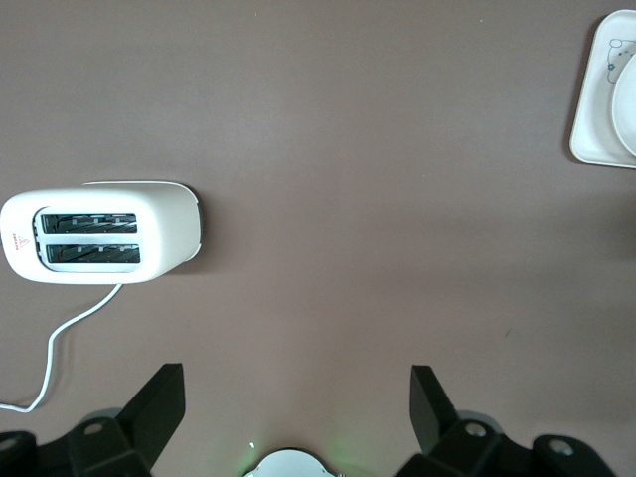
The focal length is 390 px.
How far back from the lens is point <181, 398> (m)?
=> Around 0.153 m.
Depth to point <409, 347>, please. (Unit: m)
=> Around 0.690 m.
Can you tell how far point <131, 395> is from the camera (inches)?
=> Around 28.6 in.
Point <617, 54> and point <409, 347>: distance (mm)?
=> Around 566 mm.
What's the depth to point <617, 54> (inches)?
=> Around 22.8 in.
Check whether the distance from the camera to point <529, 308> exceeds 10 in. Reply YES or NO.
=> YES.
